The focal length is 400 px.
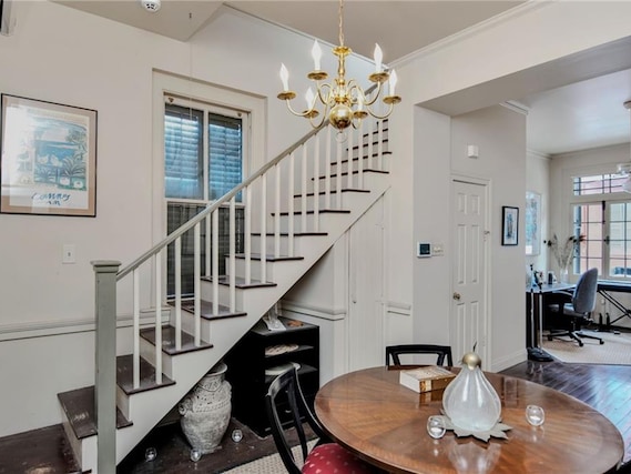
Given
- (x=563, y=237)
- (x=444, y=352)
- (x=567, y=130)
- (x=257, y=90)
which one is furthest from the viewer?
(x=563, y=237)

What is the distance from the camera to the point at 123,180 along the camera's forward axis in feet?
9.99

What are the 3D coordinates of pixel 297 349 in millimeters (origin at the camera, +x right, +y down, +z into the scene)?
(-141, 915, 3283)

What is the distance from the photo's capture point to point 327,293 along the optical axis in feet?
11.2

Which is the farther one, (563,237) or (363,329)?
(563,237)

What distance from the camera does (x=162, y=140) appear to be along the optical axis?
327 centimetres

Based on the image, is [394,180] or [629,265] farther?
[629,265]

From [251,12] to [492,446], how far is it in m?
2.96

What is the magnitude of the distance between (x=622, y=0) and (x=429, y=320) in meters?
2.54

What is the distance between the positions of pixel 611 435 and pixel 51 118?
3.53m

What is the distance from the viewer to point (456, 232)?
3.86m

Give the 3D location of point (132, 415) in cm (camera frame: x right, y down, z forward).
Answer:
(-106, 104, 238)

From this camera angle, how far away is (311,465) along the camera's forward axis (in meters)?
1.75

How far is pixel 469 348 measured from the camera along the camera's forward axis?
13.3 feet

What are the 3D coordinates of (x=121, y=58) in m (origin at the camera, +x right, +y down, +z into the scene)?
(-1.44, -1.33, 3.03)

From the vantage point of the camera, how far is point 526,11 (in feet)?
8.52

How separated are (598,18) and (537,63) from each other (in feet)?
1.24

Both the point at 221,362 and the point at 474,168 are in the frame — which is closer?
the point at 221,362

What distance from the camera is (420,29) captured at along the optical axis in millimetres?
2941

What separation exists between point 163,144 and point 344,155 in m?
1.74

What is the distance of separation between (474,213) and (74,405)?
12.2ft

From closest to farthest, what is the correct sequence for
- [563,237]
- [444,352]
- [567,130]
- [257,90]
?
[444,352] → [257,90] → [567,130] → [563,237]

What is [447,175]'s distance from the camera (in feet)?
11.9
